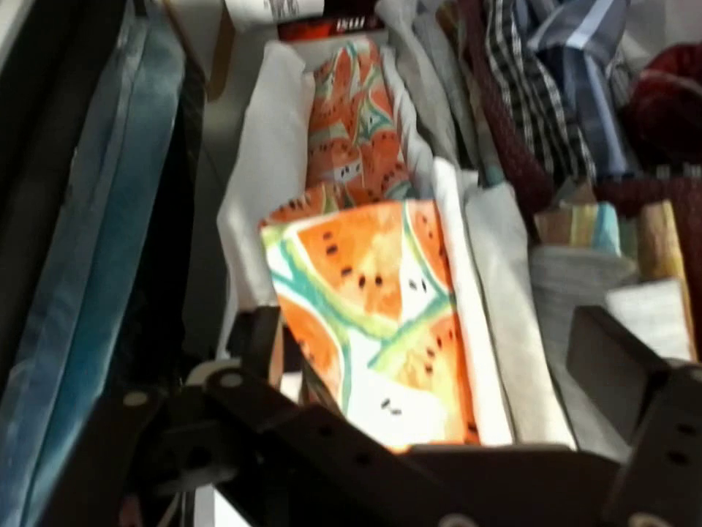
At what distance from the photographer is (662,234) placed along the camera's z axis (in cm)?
22.5

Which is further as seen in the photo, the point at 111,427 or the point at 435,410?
the point at 435,410

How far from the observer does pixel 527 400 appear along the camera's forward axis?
266mm

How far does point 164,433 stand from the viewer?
0.346 ft

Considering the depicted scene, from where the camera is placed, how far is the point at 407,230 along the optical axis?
11.23 inches

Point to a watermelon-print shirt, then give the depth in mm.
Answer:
(365, 285), 269 mm

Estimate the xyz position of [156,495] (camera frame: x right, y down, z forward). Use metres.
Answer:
(-0.039, 0.046, 0.105)

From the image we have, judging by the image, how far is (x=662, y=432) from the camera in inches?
3.68

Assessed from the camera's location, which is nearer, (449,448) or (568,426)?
(449,448)

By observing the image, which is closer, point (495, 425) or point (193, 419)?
point (193, 419)

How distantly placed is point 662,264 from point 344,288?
5.37 inches

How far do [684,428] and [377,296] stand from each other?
18.0 cm

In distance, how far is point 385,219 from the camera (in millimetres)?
282

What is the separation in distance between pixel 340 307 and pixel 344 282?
13 millimetres

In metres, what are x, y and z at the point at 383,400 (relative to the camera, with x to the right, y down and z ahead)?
(0.015, 0.065, 0.258)

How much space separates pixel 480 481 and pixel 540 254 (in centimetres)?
20.3

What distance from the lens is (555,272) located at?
0.262 m

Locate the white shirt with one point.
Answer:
(263, 169)

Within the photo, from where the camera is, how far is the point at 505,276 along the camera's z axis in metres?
0.280
